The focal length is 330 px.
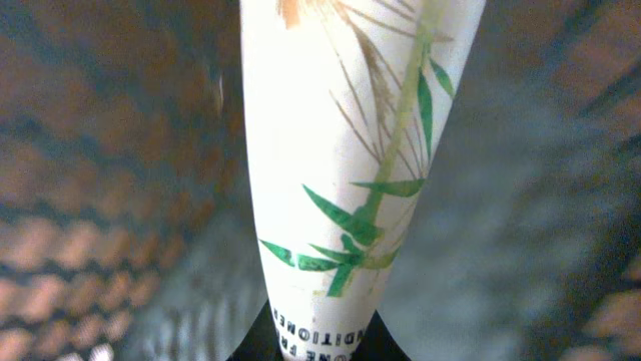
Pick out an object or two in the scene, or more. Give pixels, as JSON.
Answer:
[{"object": "white tube", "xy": [350, 150]}, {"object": "basket mesh", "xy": [100, 201]}]

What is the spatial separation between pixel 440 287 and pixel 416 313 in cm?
2.3

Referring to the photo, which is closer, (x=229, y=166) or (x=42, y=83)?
(x=42, y=83)

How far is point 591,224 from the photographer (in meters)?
0.186

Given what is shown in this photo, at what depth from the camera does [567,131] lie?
0.194 m

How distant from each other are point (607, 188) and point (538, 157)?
0.039 m

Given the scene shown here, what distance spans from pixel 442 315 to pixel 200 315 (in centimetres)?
17.6

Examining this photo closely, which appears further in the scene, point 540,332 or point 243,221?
point 243,221

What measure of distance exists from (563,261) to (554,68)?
0.370ft

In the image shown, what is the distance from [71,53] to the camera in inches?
4.67

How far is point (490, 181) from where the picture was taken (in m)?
0.206

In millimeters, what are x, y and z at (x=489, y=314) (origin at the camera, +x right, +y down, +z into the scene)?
(102, 80, 195)

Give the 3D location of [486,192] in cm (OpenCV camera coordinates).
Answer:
(10.5, 0.7, 20.6)

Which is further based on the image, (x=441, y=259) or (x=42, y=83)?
(x=441, y=259)

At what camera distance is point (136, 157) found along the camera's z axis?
166 mm

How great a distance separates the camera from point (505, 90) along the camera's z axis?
0.679ft

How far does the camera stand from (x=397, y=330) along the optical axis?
210mm

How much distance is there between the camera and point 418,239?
214mm
